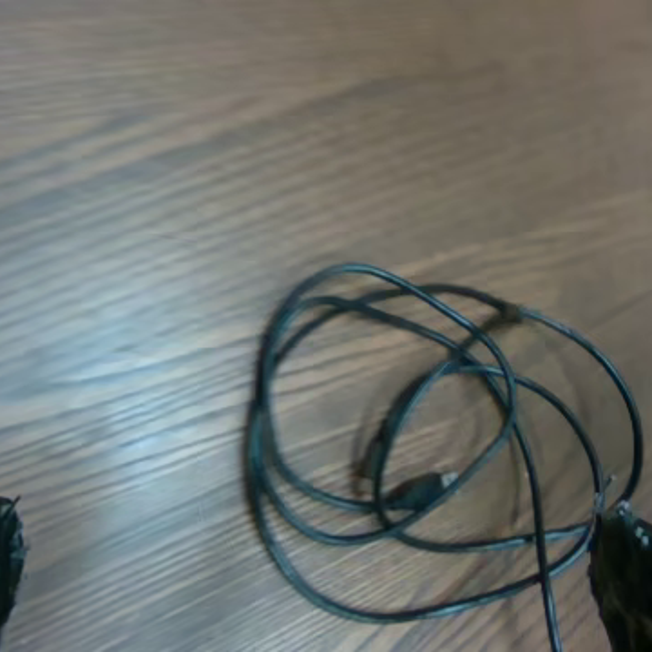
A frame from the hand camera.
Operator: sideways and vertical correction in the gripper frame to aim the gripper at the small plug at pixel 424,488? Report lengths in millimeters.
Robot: Right 59 millimeters, then down 144 millimeters.
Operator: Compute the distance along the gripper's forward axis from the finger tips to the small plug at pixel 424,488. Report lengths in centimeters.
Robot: 17.4 centimeters.
